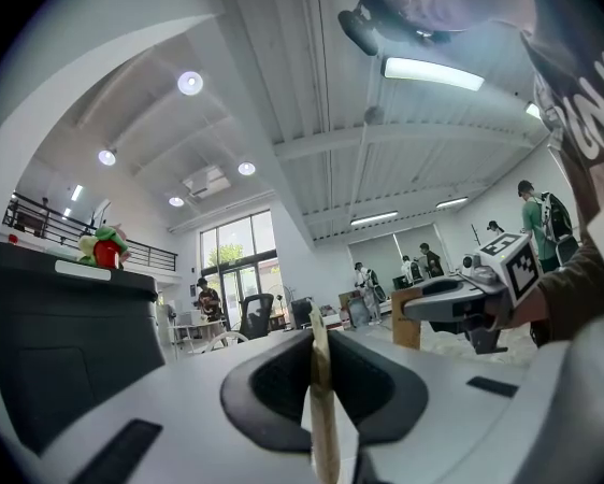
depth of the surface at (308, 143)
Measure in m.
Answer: 1.74
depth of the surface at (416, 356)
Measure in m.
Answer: 0.05
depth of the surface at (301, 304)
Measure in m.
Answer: 4.46
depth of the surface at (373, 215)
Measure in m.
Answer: 3.56
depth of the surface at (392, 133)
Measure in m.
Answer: 1.59
